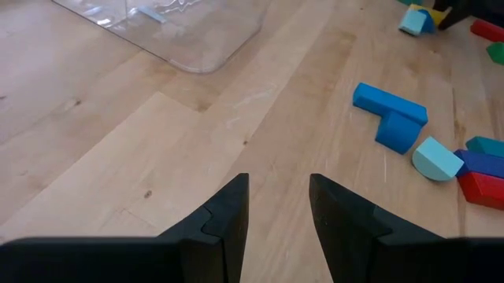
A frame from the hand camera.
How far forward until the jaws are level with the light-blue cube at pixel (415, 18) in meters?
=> 0.337 m.
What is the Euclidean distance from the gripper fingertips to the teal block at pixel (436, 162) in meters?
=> 0.187 m.
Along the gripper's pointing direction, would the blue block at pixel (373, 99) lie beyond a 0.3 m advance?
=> No.
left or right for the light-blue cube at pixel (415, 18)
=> Right.
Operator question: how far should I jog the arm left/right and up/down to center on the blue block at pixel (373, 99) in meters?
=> 0.112 m to the right, 0.010 m up.
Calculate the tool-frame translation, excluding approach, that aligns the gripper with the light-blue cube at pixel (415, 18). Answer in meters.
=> 0.238 m to the right, 0.105 m up.
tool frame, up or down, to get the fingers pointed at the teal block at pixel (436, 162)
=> Down.
